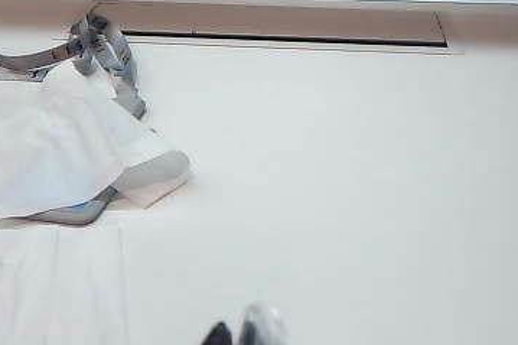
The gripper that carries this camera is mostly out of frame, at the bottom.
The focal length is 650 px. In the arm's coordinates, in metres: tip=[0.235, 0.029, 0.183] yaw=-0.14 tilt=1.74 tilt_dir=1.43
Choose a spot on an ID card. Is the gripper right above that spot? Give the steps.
ID card: at (77, 210)
Spot straight below the gripper: below the picture
Offset right in the picture: about -0.127 m
Offset up in the picture: about 0.256 m
Picture right, in the arm's axes = (cos(yaw), sin(yaw)) = (cos(-0.14), sin(-0.14)) = (0.990, -0.140)
Picture up, in the arm's axes = (-sin(yaw), cos(yaw)) = (0.140, 0.990)
Move = offset right * picture right + offset up * picture up = -0.127 * (0.990, -0.140) + 0.256 * (0.140, 0.990) = (-0.090, 0.271) m
Target = tip + move = (0.235, 0.029) + (-0.090, 0.271) = (0.145, 0.300) m
Distance to move = sqrt((-0.090)^2 + 0.271^2) = 0.286 m
Lined up (within 0.02 m)? 0.286 >= 0.02, so no
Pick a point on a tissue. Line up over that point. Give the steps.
Tissue: at (68, 137)
Spot straight below the gripper: below the picture
Offset right in the picture: about -0.153 m
Offset up in the picture: about 0.318 m
Picture right, in the arm's axes = (cos(yaw), sin(yaw)) = (cos(-0.14), sin(-0.14)) = (0.990, -0.140)
Picture up, in the arm's axes = (-sin(yaw), cos(yaw)) = (0.140, 0.990)
Move = offset right * picture right + offset up * picture up = -0.153 * (0.990, -0.140) + 0.318 * (0.140, 0.990) = (-0.107, 0.336) m
Target = tip + move = (0.235, 0.029) + (-0.107, 0.336) = (0.128, 0.365) m
Distance to move = sqrt((-0.107)^2 + 0.336^2) = 0.353 m
Already lined up (within 0.02 m)? 0.353 >= 0.02, so no
